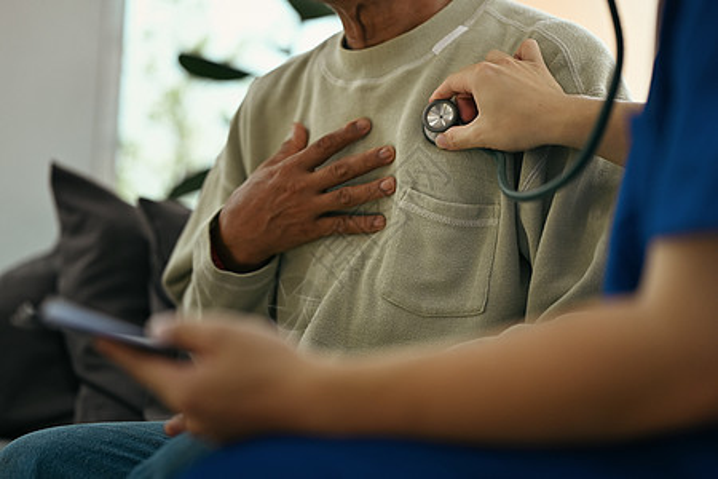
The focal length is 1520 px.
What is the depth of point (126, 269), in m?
2.31
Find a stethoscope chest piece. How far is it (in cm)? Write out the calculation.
Position in the image: (439, 118)
Edges: (425, 134), (453, 102)
Span in pixels = sqrt((453 - 425)^2 + (134 - 102)^2) = 43 px
Real span ≈ 4.3 cm
Distance from the camera = focal length * real span / span in pixels = 1520 * 4.3 / 43 = 152.0 cm
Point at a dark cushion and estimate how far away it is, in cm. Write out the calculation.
Position in the image: (99, 286)
Edges: (90, 181), (112, 417)
Span in pixels = sqrt((112 - 90)^2 + (417 - 181)^2) = 237 px
Real span ≈ 36.1 cm
Distance from the camera = focal length * real span / span in pixels = 1520 * 36.1 / 237 = 231.5 cm
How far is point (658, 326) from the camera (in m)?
0.95
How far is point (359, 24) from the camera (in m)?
1.62
